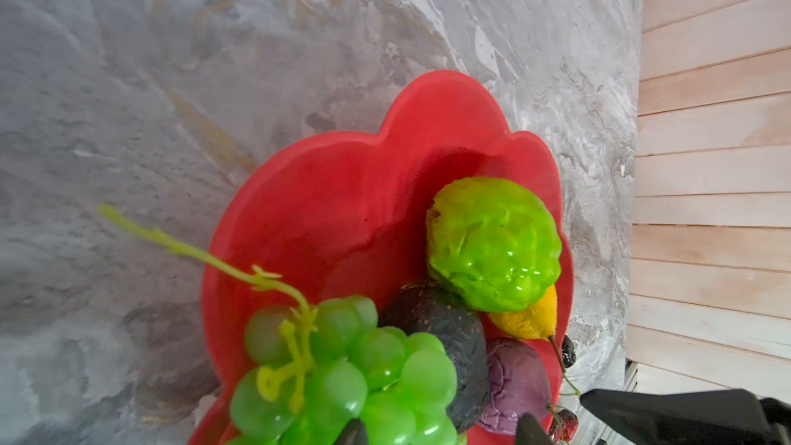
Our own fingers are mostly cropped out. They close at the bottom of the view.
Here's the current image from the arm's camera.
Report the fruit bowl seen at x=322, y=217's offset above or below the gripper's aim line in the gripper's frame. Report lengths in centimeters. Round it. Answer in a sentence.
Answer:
For the arm to point straight at the fruit bowl seen at x=322, y=217, its up/down shift in the gripper's own frame is 4 cm up.
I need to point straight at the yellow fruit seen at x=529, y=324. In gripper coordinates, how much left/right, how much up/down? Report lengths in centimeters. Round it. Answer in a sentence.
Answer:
The sideways and vertical offset from the gripper's axis to the yellow fruit seen at x=529, y=324 is 6 cm to the right and 5 cm down.
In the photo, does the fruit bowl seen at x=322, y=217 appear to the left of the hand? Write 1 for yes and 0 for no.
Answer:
1
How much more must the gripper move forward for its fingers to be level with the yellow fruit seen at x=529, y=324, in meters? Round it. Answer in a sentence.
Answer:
The axial distance from the jaws to the yellow fruit seen at x=529, y=324 is 0.11 m.
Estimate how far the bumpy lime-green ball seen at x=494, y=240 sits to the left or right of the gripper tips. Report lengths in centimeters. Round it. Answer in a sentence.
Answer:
I need to move sideways to line up with the bumpy lime-green ball seen at x=494, y=240, and the move is 3 cm to the right.
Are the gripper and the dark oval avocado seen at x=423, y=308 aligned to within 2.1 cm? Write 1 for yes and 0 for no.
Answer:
1
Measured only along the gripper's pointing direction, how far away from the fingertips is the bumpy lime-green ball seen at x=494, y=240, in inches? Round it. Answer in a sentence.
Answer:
Measured along the approach axis, the fingertips are short of the bumpy lime-green ball seen at x=494, y=240 by 3 in.
